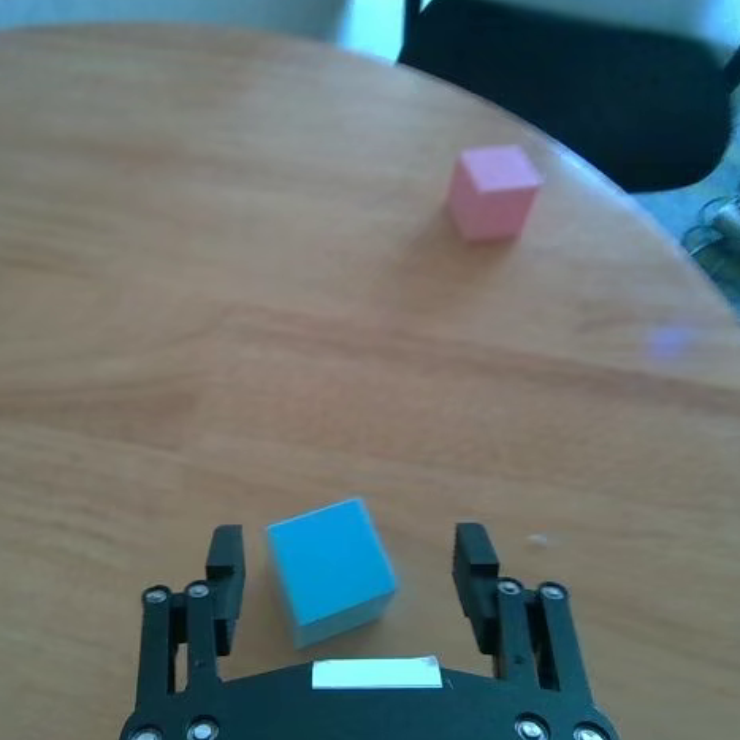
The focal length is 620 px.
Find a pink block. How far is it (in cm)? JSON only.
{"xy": [495, 189], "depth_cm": 27.5}
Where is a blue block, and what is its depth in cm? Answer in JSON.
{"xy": [331, 568], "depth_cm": 17.5}
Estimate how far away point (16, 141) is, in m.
0.33
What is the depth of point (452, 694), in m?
0.10
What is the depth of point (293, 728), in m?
0.10
